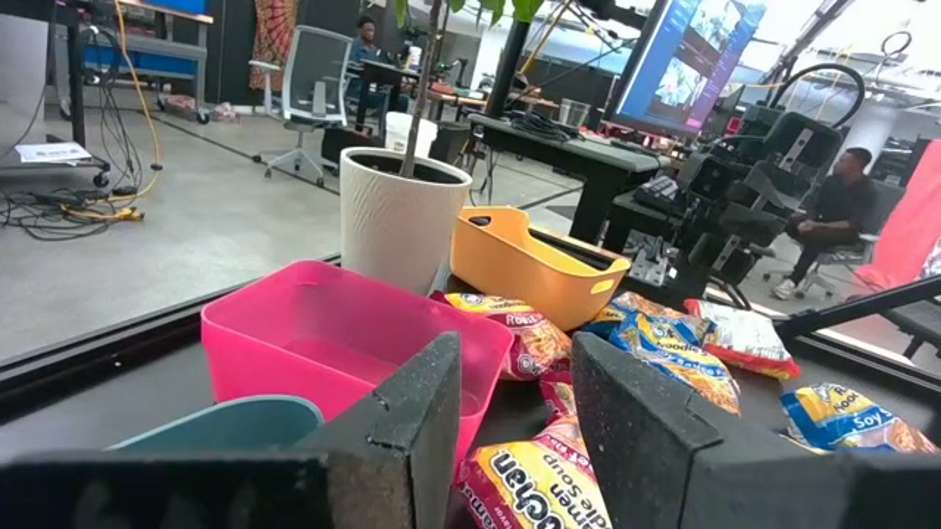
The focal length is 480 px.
Only counting the approach direction, the blue-yellow noodle packet @ (655,337) is forward of the fingertip plane by 33 cm.
Only counting the approach direction, the pink bin @ (309,335) is forward of the fingertip plane by 26 cm.
Only counting the approach direction, the orange bin @ (505,262) is forward of the fingertip plane by 40 cm.
To grasp the blue-yellow noodle packet @ (655,337), the jaws have to slide right.
With respect to the fingers, the pink bin @ (309,335) is located on the left.
